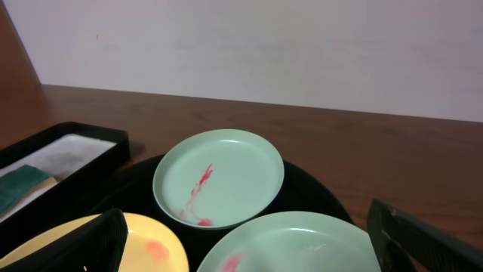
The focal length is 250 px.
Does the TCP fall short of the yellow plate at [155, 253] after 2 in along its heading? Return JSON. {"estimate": true}
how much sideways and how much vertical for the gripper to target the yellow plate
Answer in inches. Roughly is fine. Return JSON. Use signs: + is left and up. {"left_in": 4, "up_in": -6}
